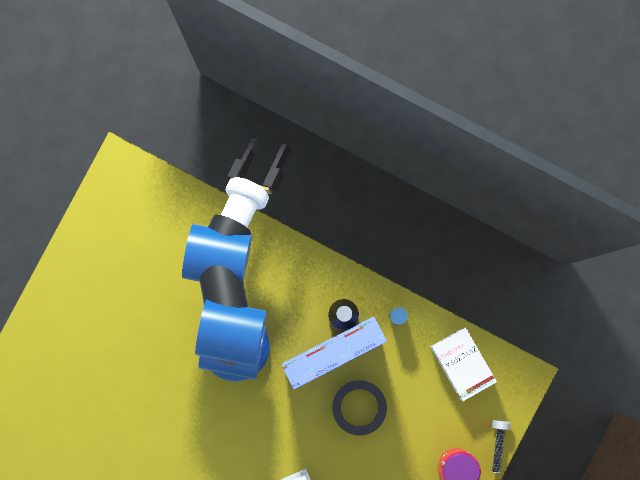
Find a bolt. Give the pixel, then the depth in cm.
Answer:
[499, 443], 332.7 cm

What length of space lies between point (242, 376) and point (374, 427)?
0.31m

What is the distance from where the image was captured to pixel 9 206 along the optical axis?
424.0cm

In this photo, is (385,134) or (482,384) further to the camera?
(385,134)

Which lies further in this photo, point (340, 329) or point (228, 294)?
point (340, 329)

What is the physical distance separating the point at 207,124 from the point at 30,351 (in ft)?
3.53

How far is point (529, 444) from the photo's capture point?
4.20 m

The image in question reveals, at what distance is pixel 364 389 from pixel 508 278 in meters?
1.00

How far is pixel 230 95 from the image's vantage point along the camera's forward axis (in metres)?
4.26

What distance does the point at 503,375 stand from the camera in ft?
11.03

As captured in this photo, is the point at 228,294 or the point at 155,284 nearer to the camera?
the point at 228,294

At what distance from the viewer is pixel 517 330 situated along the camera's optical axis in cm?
422.1

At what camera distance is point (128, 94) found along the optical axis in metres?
4.26

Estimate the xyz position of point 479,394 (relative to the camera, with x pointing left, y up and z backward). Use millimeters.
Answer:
(-326, -316, -3358)

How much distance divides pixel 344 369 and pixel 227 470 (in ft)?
1.03

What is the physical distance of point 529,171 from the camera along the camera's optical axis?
307.0cm

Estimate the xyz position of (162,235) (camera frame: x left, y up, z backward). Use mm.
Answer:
(324, 9, -3377)

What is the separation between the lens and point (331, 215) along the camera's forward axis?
4.24m
